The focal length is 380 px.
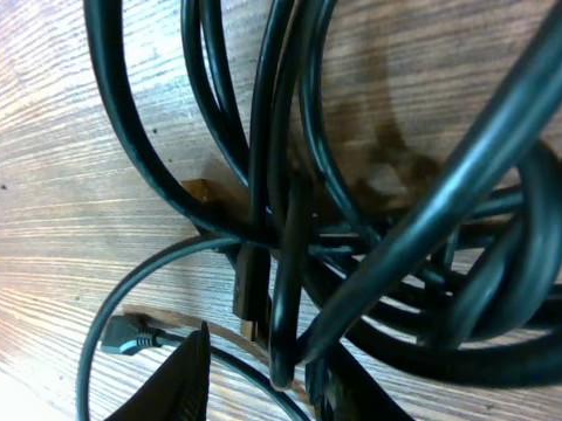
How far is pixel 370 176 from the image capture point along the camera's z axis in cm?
11.6

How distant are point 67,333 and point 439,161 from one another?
27.3 centimetres

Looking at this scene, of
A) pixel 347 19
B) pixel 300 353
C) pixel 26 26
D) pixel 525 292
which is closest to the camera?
pixel 525 292

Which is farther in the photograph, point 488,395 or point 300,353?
point 488,395

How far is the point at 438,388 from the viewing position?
0.129 m

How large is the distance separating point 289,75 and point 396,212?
0.165 ft

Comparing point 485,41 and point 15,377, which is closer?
point 485,41

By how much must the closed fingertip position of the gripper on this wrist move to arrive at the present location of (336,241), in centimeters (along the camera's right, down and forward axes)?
(2.1, -2.5, 2.0)

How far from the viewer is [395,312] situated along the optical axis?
102 mm

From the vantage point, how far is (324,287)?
10.9 cm

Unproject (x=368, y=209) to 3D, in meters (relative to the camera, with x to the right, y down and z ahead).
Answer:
(0.027, 0.000, 0.120)

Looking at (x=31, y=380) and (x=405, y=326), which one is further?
(x=31, y=380)

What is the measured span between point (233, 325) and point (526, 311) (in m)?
0.127

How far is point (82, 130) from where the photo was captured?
17.8cm

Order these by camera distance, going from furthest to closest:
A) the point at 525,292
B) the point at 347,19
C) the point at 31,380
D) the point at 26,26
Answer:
the point at 31,380 > the point at 26,26 > the point at 347,19 > the point at 525,292

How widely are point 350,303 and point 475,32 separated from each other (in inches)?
2.84

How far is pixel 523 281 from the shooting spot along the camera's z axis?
63 millimetres

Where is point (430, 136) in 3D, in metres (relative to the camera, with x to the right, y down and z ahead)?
(0.040, -0.020, 0.104)

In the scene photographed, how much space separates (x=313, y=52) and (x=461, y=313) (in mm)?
73

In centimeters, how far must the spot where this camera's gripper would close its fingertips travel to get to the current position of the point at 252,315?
2.3

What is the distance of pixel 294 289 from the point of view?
8.7cm

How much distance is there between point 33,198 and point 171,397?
214mm

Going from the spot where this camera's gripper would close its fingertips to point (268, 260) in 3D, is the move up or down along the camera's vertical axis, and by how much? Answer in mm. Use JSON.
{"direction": "up", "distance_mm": 19}

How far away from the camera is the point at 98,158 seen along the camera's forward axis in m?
0.179

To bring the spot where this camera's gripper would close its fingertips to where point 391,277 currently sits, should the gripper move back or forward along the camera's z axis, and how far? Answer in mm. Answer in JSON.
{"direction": "back", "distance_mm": 35}

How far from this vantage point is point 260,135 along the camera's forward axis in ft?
0.370

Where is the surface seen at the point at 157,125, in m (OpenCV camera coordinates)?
(-0.050, -0.035, 0.152)
